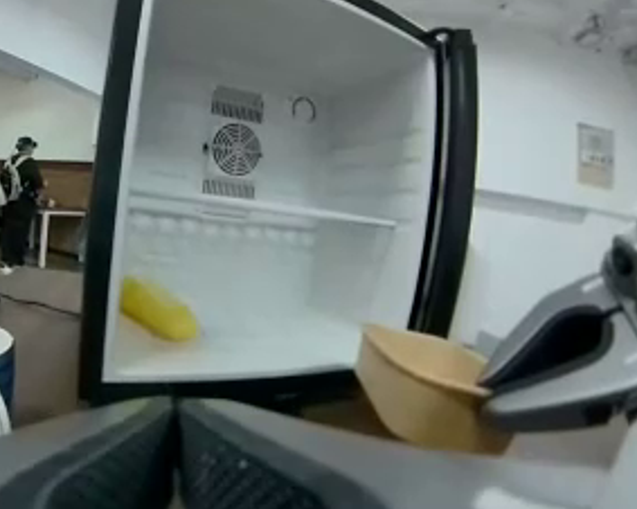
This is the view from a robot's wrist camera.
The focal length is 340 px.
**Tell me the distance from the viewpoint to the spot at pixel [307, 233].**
The camera is 62.5cm from the spot at pixel [307, 233].

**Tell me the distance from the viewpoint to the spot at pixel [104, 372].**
The camera is 25.5cm from the spot at pixel [104, 372].

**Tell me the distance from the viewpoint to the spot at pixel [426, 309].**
The camera is 48.1cm from the spot at pixel [426, 309].

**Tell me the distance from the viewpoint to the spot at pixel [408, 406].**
The camera is 23.6cm from the spot at pixel [408, 406].

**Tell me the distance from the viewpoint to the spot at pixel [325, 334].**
The camera is 52.2cm from the spot at pixel [325, 334].

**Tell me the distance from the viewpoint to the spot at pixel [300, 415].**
The camera is 38.1cm from the spot at pixel [300, 415].

